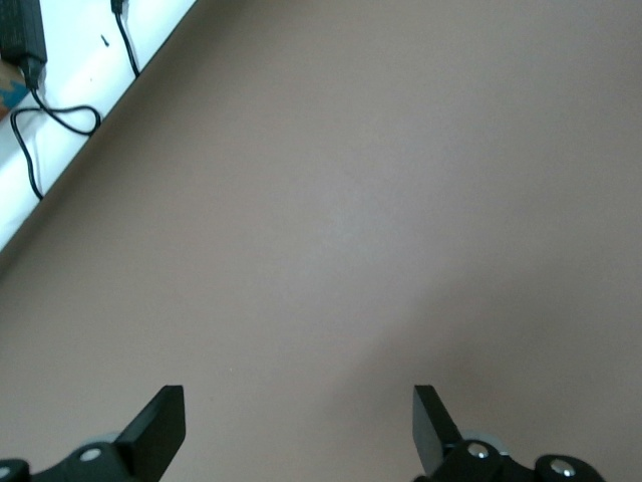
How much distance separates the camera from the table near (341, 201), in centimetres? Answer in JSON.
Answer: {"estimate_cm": 44.9}
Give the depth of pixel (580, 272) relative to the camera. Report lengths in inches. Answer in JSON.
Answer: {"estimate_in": 15.5}
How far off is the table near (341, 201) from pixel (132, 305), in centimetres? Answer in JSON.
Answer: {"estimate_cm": 30.1}
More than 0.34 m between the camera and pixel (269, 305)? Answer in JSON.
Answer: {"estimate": true}
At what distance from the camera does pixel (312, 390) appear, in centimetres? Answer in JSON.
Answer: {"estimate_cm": 44.8}
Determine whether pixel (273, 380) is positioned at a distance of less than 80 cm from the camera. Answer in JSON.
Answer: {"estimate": true}
